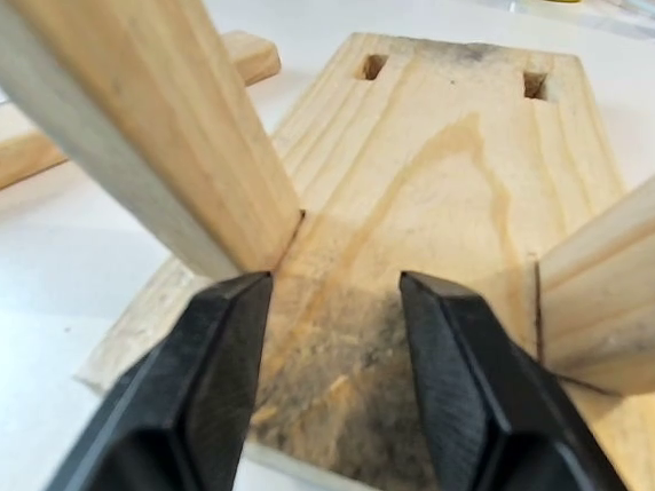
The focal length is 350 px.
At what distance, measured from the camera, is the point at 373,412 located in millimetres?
83

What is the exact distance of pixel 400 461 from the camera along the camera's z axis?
7.6cm

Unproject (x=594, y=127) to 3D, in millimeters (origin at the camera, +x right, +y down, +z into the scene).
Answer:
(118, -52, 158)

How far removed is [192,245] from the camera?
9.4cm

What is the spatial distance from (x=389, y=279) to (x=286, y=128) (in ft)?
0.31

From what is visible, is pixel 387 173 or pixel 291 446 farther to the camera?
pixel 387 173

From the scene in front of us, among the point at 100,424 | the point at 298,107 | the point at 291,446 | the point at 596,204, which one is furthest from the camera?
the point at 298,107

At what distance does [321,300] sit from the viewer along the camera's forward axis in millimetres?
103

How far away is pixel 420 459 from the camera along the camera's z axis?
0.08 metres

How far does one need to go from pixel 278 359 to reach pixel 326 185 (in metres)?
0.07

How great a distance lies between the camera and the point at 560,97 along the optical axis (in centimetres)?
17.4

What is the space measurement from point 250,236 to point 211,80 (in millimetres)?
39

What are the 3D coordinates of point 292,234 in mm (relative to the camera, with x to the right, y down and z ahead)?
(-12, -4, 121)

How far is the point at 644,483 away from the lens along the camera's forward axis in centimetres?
7.2

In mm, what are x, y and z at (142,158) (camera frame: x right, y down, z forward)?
(-36, -17, 68)

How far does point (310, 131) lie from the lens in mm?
161

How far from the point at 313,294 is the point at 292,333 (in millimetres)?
14

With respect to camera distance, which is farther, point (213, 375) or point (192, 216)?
point (192, 216)

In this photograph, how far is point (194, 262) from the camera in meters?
0.10

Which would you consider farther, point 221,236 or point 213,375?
point 221,236

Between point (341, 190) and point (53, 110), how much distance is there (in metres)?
0.09

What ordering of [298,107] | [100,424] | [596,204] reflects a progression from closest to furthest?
[100,424] < [596,204] < [298,107]

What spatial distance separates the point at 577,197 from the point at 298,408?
0.12 meters
